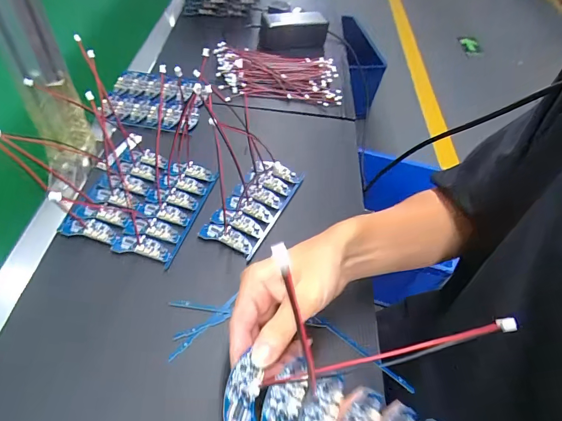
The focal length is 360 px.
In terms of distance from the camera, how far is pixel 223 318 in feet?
1.184

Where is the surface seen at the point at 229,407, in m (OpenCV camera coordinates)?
(-0.035, 0.130, 0.234)

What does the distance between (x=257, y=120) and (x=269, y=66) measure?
0.418 feet

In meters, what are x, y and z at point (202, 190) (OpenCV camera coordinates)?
(-0.102, -0.027, 0.456)

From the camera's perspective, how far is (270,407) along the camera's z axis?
237 millimetres

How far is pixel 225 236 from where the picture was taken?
16.36 inches

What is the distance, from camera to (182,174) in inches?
18.30

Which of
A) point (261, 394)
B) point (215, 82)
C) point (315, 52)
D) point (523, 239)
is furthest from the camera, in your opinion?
point (315, 52)

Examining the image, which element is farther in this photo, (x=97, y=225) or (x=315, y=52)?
(x=315, y=52)

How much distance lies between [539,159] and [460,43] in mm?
2620

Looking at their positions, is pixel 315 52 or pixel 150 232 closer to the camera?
pixel 150 232

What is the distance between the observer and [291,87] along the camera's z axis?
62.7 centimetres

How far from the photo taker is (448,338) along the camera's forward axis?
202mm

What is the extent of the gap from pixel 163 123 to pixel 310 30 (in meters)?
0.343

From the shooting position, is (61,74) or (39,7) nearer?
(39,7)

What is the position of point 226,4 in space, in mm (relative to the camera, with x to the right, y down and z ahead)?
(-118, -435, 749)

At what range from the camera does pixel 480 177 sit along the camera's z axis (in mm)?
344

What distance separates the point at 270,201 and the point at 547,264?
28.2cm

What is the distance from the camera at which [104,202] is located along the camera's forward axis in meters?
0.422

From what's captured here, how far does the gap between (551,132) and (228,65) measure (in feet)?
1.622

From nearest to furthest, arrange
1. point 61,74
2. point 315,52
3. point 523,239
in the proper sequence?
1. point 523,239
2. point 61,74
3. point 315,52

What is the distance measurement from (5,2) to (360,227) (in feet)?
1.206

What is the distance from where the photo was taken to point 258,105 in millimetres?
597
